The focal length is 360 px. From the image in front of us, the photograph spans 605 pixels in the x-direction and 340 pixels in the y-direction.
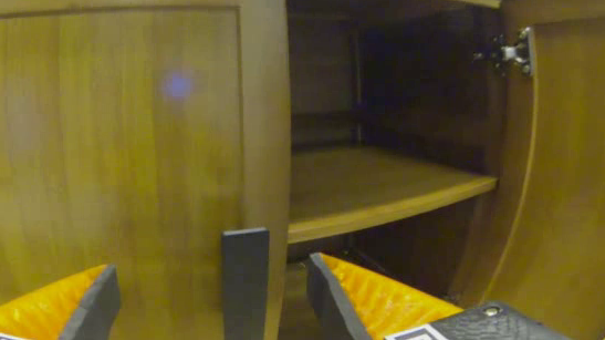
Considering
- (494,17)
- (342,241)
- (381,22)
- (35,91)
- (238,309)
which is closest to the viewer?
(35,91)

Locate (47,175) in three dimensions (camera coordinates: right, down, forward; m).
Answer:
(-0.176, 0.014, 0.202)

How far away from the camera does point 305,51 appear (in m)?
0.663

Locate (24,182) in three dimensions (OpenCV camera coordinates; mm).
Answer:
(-193, 22, 196)

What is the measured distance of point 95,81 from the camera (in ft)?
0.649

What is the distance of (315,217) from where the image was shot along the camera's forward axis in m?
0.360

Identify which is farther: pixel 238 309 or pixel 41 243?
pixel 238 309

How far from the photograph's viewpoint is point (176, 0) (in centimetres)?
20.4

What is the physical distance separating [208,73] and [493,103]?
37.4 cm

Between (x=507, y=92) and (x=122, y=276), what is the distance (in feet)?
1.547

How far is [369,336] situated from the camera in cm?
10.8

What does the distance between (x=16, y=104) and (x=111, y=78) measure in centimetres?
7.4

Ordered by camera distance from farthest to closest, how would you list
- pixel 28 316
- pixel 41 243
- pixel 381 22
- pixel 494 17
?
pixel 381 22
pixel 494 17
pixel 41 243
pixel 28 316

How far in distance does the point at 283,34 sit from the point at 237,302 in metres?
0.240

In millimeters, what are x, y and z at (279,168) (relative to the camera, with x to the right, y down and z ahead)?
(-18, -1, 273)

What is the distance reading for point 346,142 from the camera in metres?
0.760

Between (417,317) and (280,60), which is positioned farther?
(280,60)

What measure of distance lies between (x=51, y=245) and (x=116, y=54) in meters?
0.176

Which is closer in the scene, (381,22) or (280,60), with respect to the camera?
(280,60)

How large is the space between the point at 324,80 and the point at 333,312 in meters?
0.631

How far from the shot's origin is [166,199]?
0.810 feet

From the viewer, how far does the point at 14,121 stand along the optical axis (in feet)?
0.590

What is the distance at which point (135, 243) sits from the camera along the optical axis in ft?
0.813
